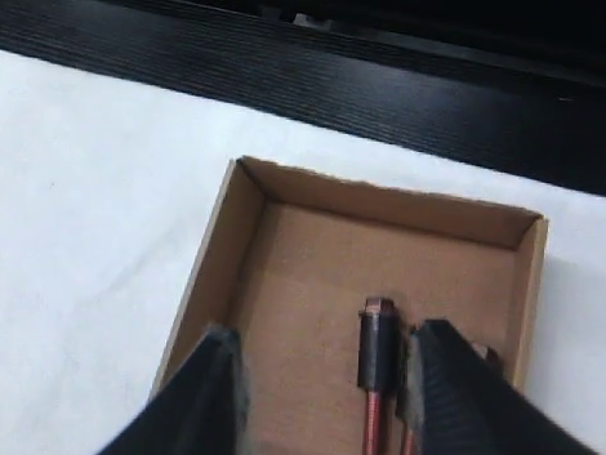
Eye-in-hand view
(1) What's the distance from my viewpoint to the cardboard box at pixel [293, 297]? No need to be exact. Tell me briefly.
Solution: Close to 33 cm.
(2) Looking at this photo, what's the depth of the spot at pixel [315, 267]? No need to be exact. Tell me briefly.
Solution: Depth: 33 cm.
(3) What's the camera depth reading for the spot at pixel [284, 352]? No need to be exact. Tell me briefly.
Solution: Maybe 32 cm.
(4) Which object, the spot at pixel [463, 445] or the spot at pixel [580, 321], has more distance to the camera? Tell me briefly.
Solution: The spot at pixel [580, 321].
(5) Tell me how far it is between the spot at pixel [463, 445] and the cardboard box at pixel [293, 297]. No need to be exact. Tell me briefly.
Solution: 24 cm or so.
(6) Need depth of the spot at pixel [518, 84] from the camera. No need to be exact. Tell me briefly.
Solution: Roughly 35 cm.
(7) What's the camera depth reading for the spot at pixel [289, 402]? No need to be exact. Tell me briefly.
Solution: Depth: 31 cm.
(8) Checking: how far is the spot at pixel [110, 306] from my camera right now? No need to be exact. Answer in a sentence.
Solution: That's 34 cm.
